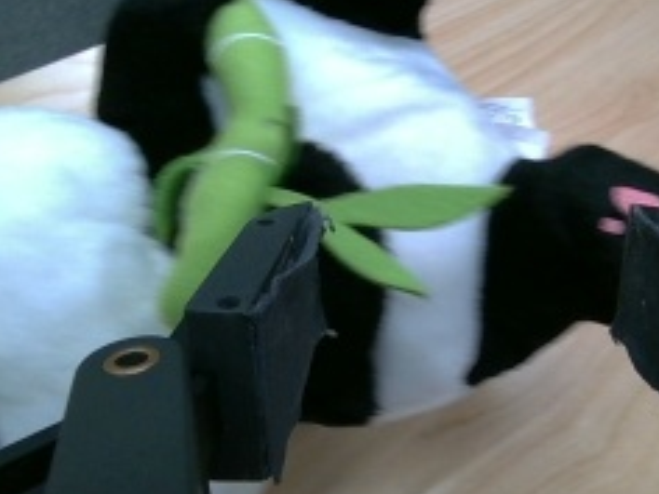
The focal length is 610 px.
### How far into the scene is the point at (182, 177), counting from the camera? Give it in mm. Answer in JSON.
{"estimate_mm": 144}

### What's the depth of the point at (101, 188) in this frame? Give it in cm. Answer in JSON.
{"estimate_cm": 14.3}

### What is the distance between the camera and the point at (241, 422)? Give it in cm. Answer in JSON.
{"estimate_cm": 7.5}

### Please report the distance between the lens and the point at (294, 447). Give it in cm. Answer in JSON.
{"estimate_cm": 21.6}

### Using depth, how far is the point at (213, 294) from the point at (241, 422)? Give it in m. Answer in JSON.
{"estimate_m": 0.016}

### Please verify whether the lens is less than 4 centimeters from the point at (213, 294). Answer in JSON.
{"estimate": false}

